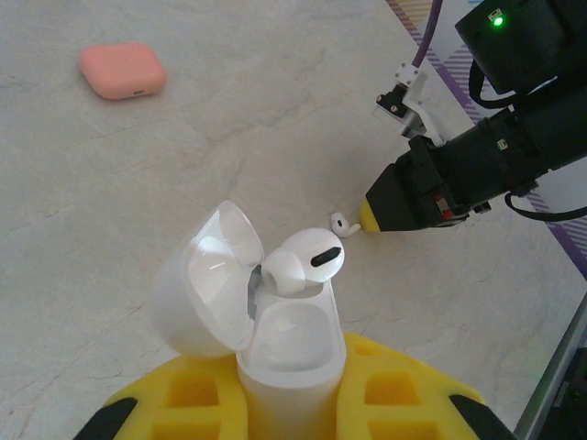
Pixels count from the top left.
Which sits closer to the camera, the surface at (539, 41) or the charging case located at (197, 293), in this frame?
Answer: The charging case located at (197, 293)
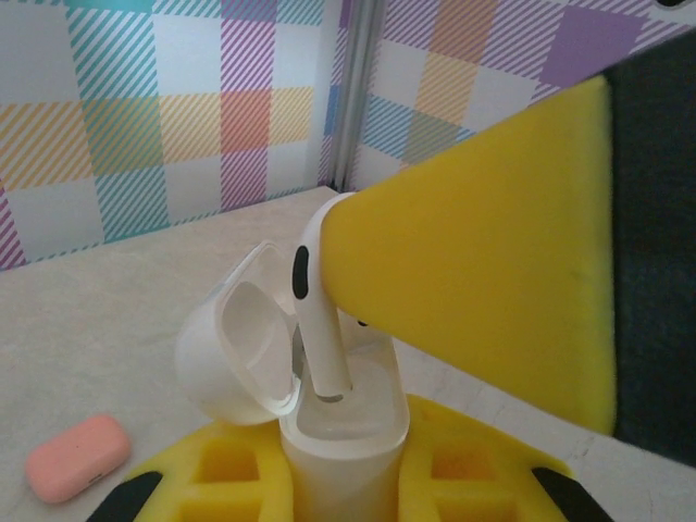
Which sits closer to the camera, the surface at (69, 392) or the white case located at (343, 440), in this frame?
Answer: The white case located at (343, 440)
